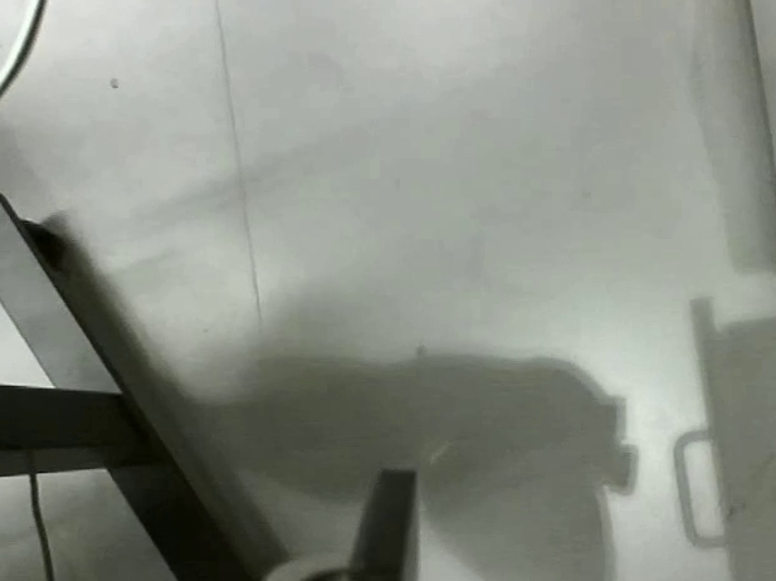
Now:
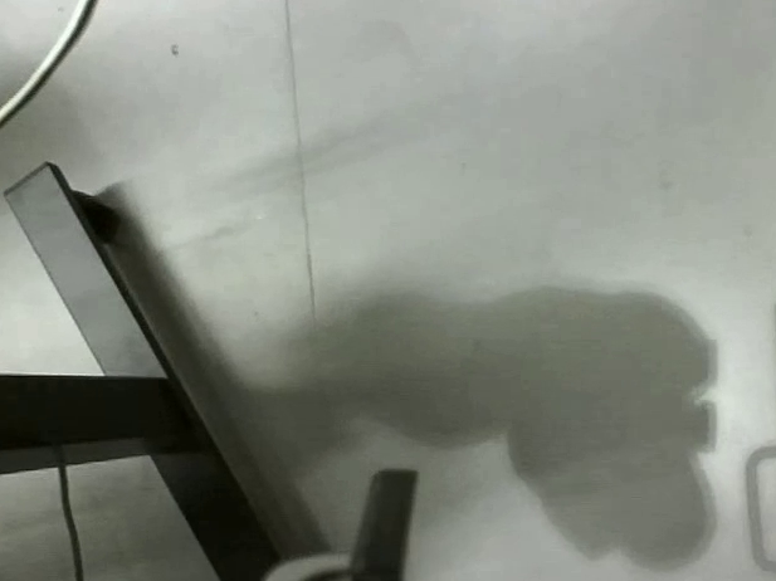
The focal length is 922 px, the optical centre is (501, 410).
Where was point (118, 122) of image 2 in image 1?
[60, 153]
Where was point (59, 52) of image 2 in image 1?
[1, 85]
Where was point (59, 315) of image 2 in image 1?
[7, 337]
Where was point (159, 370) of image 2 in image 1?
[113, 386]
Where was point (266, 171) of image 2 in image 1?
[208, 195]
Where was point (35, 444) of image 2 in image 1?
[9, 448]
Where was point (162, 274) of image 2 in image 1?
[109, 297]
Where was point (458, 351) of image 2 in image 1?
[400, 357]
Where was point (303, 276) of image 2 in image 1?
[249, 292]
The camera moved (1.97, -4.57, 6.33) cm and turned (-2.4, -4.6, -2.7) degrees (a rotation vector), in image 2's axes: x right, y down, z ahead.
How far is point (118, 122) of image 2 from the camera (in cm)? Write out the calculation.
Match in image 1: (60, 153)
Lens distortion: small
Without the rotation = (60, 153) rotated by (2.4, 4.6, 2.7) degrees = (156, 102)
Parallax in x = 156 - 118 = 38 px
Pixels from centre = 156 - 501 = -345 px
Depth = (focal length × move right - pixels from centre × move ahead) / parallax = (922 × 1.97 - (-345) × 6.33) / 38 = (1816.34 - (-2183.85)) / 38 = 4000.19 / 38 = 105.3 cm
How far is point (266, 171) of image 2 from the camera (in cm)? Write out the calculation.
Match in image 1: (208, 195)
Lens distortion: small
Without the rotation = (208, 195) rotated by (2.4, 4.6, 2.7) degrees = (296, 147)
Parallax in x = 296 - 266 = 30 px
Pixels from centre = 296 - 501 = -205 px
Depth = (focal length × move right - pixels from centre × move ahead) / parallax = (922 × 1.97 - (-205) × 6.33) / 30 = (1816.34 - (-1297.65)) / 30 = 3113.99 / 30 = 103.8 cm
